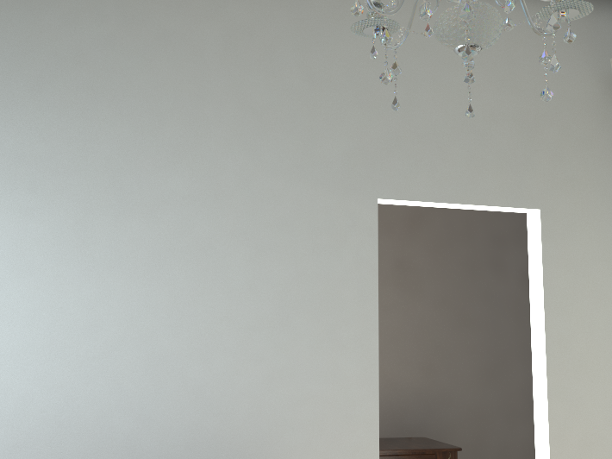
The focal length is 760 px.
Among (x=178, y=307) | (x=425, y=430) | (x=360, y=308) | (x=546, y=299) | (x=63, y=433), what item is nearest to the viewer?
(x=63, y=433)

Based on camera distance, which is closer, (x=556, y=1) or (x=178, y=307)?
(x=556, y=1)

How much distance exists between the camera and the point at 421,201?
3803mm

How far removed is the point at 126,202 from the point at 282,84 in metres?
0.94

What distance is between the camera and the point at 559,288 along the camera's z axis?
3.97 m

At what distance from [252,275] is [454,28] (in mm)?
1999

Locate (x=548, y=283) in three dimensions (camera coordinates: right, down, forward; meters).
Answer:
(1.24, 0.27, 3.95)

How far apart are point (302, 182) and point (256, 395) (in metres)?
1.01

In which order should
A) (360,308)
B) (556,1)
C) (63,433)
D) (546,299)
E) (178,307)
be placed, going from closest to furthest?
(556,1) < (63,433) < (178,307) < (360,308) < (546,299)

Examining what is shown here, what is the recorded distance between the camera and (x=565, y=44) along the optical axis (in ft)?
13.7

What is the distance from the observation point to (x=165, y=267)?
11.1ft

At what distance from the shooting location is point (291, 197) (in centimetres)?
360

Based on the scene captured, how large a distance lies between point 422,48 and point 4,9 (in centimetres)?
202

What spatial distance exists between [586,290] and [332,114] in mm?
1613

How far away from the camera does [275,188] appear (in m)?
3.58

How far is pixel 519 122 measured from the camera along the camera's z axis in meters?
4.03

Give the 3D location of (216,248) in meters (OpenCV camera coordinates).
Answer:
(-0.41, 0.08, 3.46)

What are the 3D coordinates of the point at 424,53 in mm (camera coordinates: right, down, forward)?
(603, -895, 3916)

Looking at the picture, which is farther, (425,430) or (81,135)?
(425,430)

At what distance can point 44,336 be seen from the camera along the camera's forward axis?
10.5 feet

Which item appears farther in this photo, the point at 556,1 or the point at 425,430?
the point at 425,430

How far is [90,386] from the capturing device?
3217mm

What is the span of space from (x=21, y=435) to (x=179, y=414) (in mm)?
656
